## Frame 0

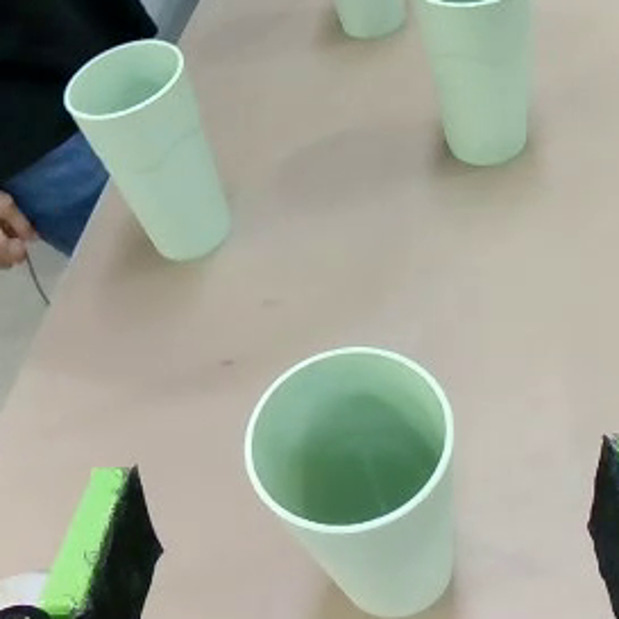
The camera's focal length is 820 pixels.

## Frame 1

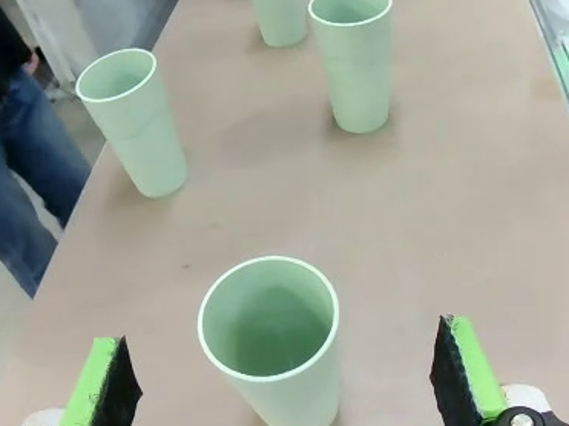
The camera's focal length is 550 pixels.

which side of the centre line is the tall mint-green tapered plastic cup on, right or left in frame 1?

Left

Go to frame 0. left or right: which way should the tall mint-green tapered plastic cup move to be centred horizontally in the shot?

Right

